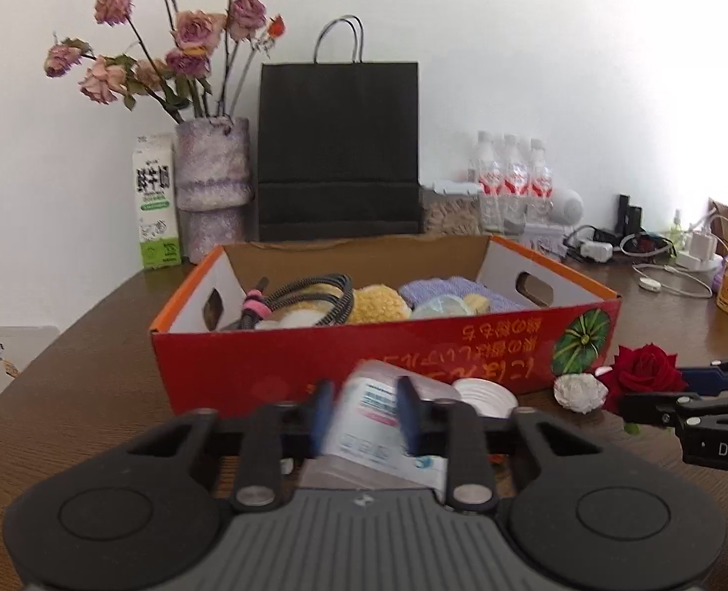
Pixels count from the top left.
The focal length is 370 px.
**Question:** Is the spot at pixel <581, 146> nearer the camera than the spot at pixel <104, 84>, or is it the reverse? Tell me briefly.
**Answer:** Going with the spot at pixel <104, 84>.

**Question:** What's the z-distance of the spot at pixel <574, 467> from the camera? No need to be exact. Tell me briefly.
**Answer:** Close to 6 cm.

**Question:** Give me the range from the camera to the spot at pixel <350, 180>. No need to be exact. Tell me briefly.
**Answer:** Estimated at 55 cm.

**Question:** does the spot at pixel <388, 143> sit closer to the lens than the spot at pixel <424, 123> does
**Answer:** yes

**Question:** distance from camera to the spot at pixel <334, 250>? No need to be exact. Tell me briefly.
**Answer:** Roughly 41 cm from the viewpoint.

